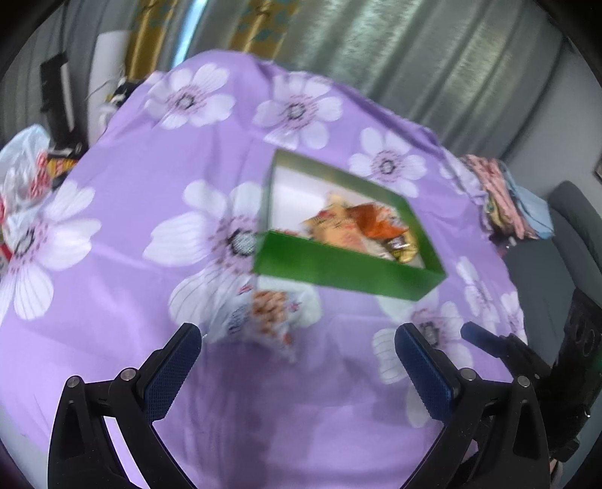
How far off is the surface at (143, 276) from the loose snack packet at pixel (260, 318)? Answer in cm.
13cm

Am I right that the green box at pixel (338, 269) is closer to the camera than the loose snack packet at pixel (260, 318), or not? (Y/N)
N

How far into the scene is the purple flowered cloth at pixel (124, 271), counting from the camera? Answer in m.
0.19m

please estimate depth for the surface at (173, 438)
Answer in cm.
11cm

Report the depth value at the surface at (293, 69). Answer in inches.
29in

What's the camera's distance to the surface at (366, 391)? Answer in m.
0.21m

